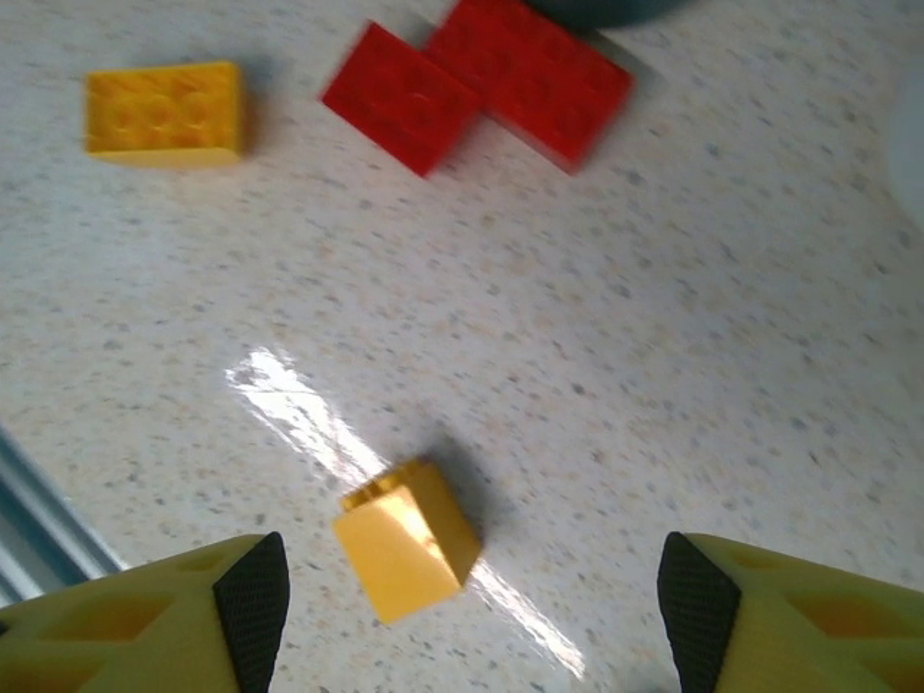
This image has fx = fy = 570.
width of the red lego seen at (390, 93) in scene: 1.2in.
the yellow-orange lego seen at (152, 116)_width: 1.4in.
lens-to-yellow-orange lego seen at (152, 116) distance: 8.2in.
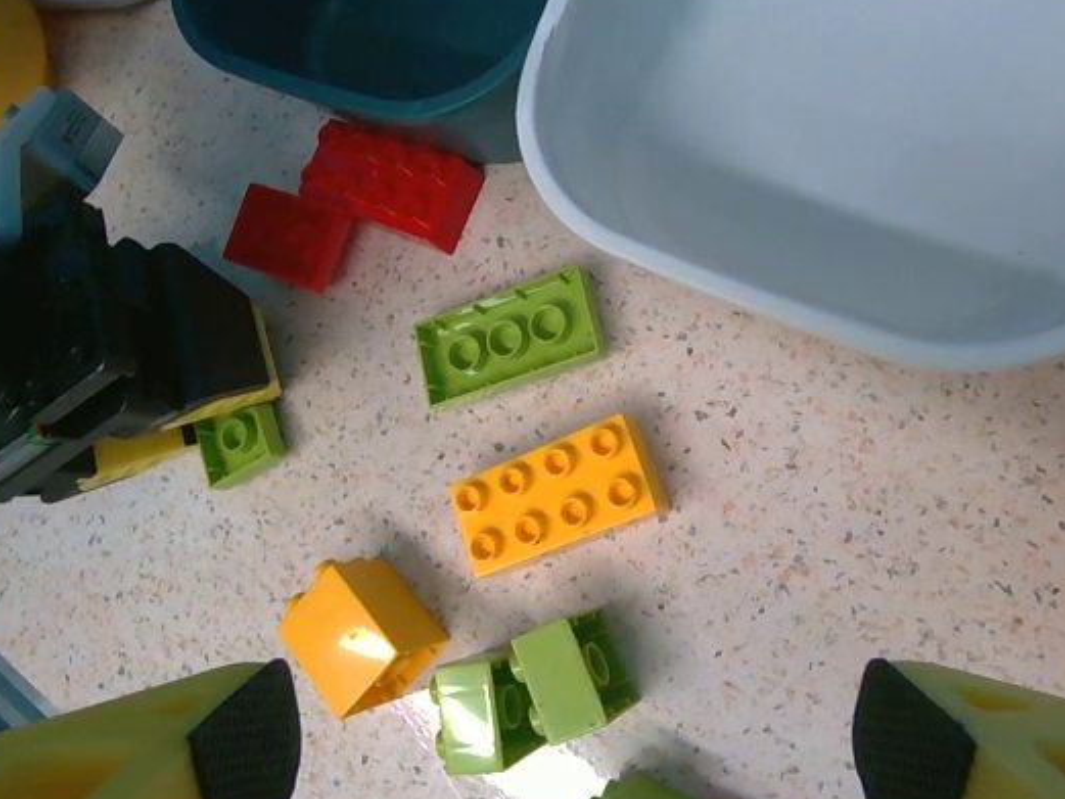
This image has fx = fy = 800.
width of the green brick seen at (526, 334) in scene: 1.3in.
the yellow lego seen at (585, 483)_width: 1.2in.
lens-to-yellow lego seen at (585, 483) distance: 9.6in.
